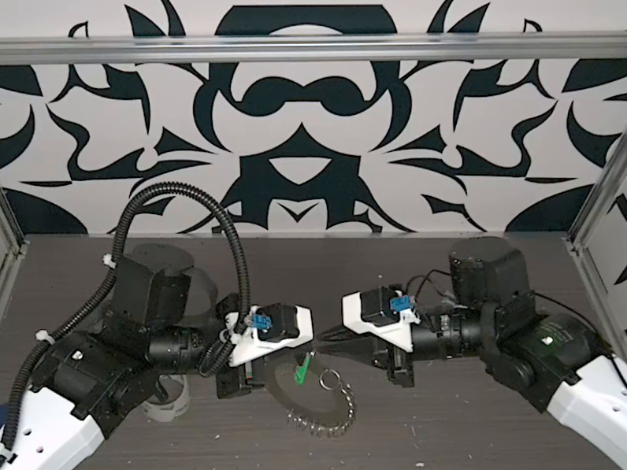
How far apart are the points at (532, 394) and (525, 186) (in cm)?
75.8
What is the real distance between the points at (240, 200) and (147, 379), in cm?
73.4
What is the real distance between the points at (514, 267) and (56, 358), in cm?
41.7
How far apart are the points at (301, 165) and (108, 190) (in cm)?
38.5
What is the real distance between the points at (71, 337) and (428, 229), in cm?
92.8
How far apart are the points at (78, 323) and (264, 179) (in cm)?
69.2
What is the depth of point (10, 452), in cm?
44.8
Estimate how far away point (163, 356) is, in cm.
56.3
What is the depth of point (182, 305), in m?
0.550
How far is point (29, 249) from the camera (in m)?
1.217
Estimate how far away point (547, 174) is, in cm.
117.1
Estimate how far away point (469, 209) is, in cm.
123.8
